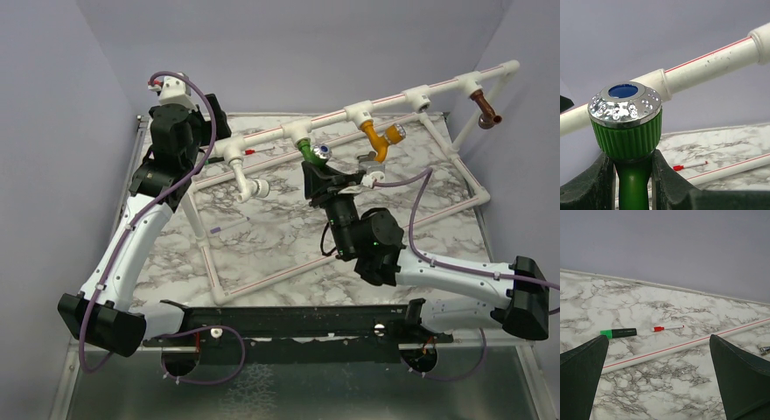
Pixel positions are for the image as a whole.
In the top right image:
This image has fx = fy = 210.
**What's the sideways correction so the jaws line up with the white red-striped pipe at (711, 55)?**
Right 7.2 cm.

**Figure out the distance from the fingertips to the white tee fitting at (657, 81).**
8.4 cm.

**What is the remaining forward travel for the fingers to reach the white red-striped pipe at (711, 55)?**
9.5 cm.

